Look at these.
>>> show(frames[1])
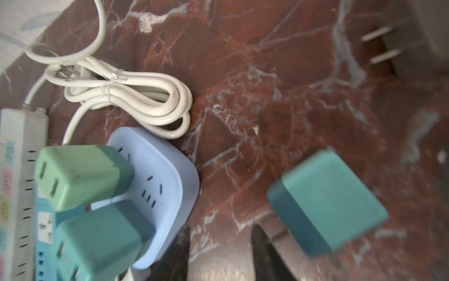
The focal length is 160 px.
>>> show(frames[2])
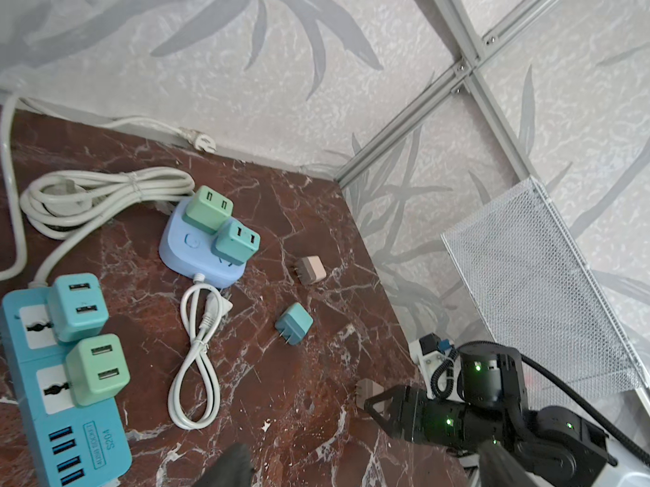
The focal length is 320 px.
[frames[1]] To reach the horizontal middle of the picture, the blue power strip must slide right.
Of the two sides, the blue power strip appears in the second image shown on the left.
